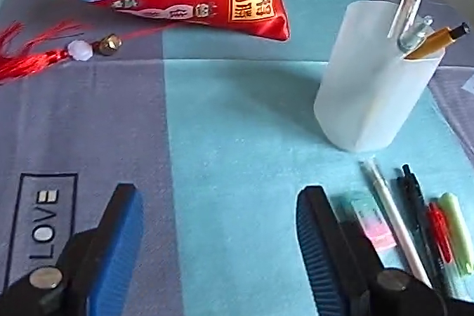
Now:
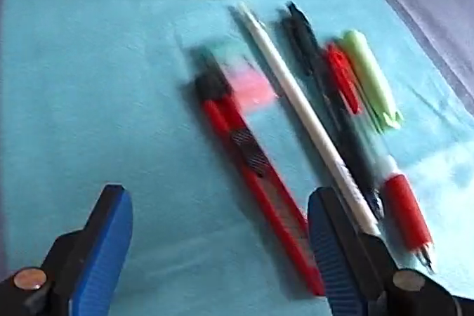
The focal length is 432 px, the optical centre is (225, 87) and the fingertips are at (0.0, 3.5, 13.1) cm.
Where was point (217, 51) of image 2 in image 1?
[355, 204]
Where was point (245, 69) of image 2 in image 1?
[375, 221]
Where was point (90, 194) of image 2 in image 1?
[255, 308]
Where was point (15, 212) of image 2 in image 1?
out of view
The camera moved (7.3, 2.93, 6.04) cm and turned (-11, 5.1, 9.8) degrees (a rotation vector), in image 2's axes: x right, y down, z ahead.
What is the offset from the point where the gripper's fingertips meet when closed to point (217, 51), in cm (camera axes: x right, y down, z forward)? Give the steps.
In image 1: (355, 204)
Lens distortion: too large to triangulate
Estimated depth ≈ 22.5 cm
Right of the camera = (x - centre x) * depth / focal length = (217 - 225) * 22.5 / 432 = -0.4 cm
Down from the camera = (y - centre y) * depth / focal length = (51 - 87) * 22.5 / 432 = -1.9 cm
Offset = (right, down, depth) - fingertips = (-0.4, -1.9, 22.5) - (0.0, 3.5, 13.1) = (-0.4, -5.4, 9.4) cm
Is that point where the fingertips would close? no
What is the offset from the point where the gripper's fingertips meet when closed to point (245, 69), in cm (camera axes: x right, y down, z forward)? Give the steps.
In image 1: (375, 221)
Lens distortion: too large to triangulate
Estimated depth ≈ 21.9 cm
Right of the camera = (x - centre x) * depth / focal length = (245 - 225) * 21.9 / 432 = 1.0 cm
Down from the camera = (y - centre y) * depth / focal length = (69 - 87) * 21.9 / 432 = -0.9 cm
Offset = (right, down, depth) - fingertips = (1.0, -0.9, 21.9) - (0.0, 3.5, 13.1) = (1.0, -4.4, 8.8) cm
Is that point where the fingertips would close? no
